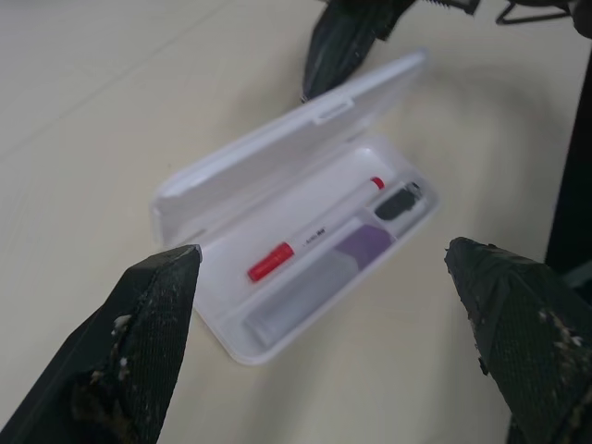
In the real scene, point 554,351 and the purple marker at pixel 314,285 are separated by 194 millimetres, point to point.
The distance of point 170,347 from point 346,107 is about 145 millimetres.
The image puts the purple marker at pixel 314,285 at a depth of 253 millimetres.
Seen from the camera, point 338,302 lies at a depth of 251 millimetres.
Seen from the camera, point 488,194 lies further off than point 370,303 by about 63 millimetres.
